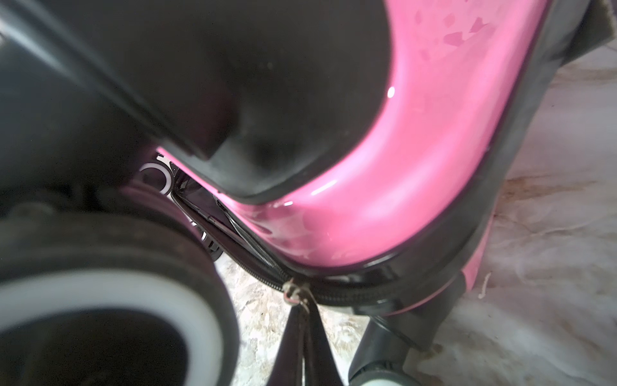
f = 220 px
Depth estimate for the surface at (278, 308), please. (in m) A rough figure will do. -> approximately 0.23 metres
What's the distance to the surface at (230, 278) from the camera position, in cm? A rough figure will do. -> approximately 31 centimetres
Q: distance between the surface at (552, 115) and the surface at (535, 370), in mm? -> approximately 180 millimetres
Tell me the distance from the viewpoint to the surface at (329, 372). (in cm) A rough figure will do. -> approximately 6 centimetres
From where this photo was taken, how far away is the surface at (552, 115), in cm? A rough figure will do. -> approximately 18 centimetres
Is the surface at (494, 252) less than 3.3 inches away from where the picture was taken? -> no
